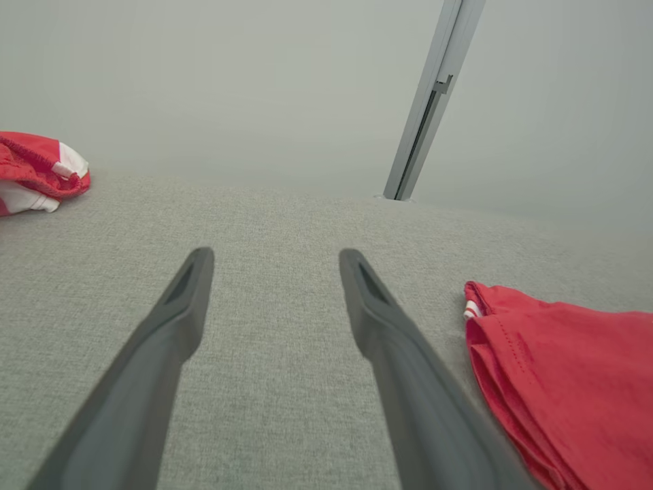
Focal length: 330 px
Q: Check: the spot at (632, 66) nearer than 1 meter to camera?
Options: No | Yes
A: Yes
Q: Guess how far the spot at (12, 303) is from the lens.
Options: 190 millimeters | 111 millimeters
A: 190 millimeters
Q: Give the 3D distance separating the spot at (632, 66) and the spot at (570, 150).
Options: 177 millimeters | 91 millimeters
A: 177 millimeters
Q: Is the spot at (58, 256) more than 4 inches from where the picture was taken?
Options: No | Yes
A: Yes
